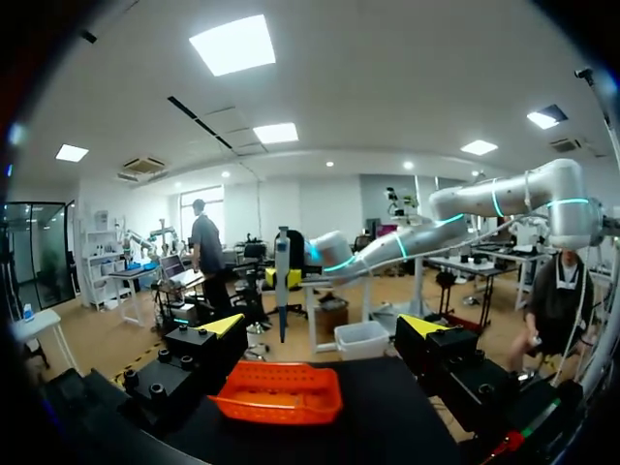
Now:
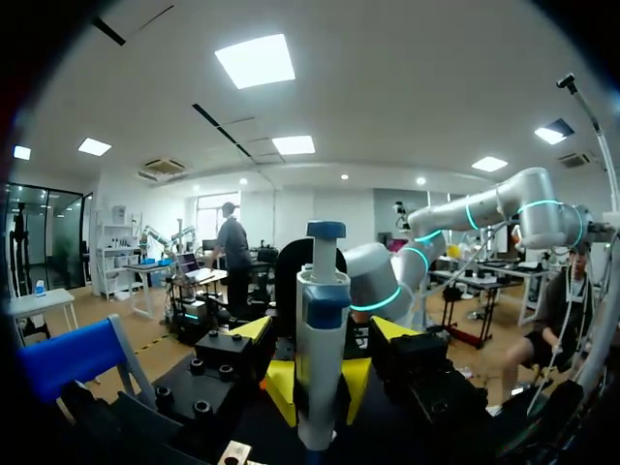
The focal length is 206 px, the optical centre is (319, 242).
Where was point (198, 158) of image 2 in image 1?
[177, 154]
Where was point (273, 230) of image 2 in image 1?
[259, 222]
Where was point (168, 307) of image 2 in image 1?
[157, 313]
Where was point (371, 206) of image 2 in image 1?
[358, 193]
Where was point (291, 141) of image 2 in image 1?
[273, 130]
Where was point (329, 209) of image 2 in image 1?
[315, 197]
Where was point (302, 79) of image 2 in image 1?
[283, 63]
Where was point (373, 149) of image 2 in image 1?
[359, 134]
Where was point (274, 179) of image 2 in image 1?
[257, 170]
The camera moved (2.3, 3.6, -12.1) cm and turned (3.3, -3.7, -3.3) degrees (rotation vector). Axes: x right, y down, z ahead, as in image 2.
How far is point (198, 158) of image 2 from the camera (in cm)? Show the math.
Match in image 1: (177, 154)
Lens distortion: too large to triangulate
Depth ≈ 302.0 cm
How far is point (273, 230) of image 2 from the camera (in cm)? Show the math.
Match in image 1: (259, 222)
Lens distortion: small
Corrected for the turn = (259, 222) rotated by (-3.3, 3.7, 3.3) degrees = (274, 231)
Shift in x = 274 − 273 = 1 px, too small to triangulate
Depth ≈ 526.0 cm
